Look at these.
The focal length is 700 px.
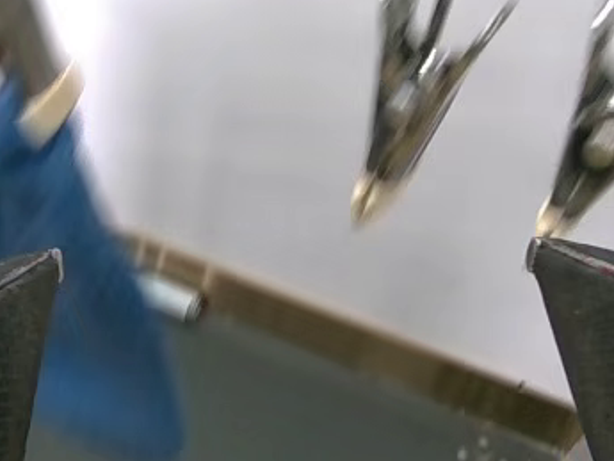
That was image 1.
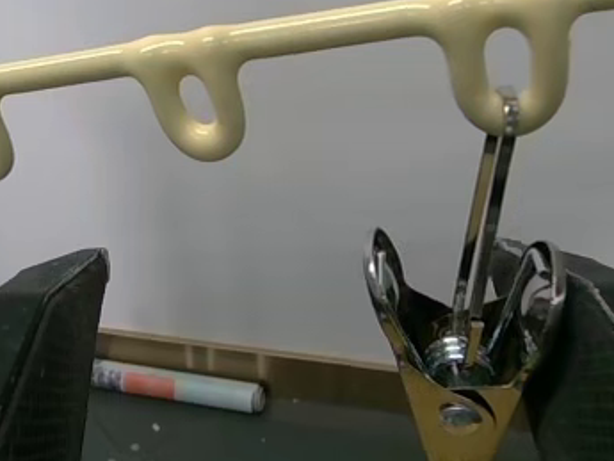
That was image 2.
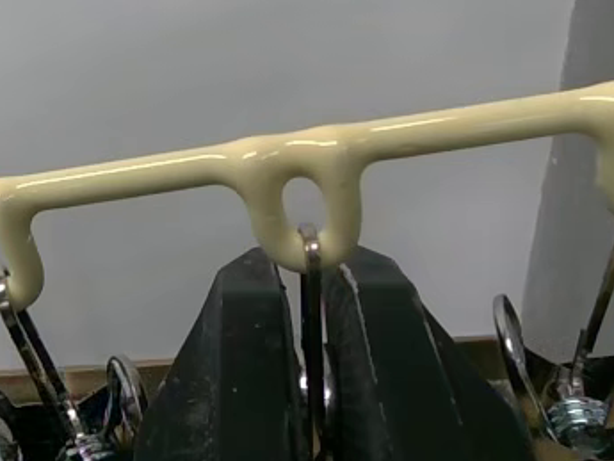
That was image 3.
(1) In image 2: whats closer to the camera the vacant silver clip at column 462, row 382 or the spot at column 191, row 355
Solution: The vacant silver clip at column 462, row 382.
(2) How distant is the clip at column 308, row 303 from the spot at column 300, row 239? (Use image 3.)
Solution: 0.9 cm.
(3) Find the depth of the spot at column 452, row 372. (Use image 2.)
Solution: 9.4 cm.
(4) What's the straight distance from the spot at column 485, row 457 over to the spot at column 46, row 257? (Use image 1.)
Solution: 108.9 cm.
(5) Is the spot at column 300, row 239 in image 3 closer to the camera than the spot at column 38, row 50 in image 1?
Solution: Yep.
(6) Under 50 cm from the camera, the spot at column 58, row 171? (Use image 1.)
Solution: Yep.
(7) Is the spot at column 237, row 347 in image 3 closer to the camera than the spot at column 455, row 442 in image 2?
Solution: Yep.
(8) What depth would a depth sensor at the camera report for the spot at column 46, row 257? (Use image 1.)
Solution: 9.9 cm.
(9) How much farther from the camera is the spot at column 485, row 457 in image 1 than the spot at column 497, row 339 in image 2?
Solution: 99.5 cm.
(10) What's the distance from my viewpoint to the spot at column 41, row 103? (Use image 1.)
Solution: 21.6 cm.
